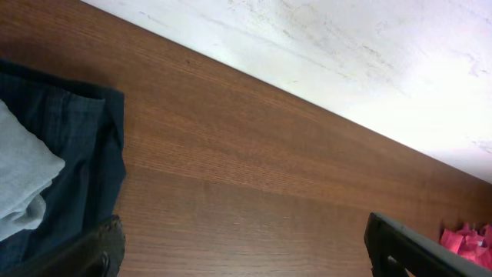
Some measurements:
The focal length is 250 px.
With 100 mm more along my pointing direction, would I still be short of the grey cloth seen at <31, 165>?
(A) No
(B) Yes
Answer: A
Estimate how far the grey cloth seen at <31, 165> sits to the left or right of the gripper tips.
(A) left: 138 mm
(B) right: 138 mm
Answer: A
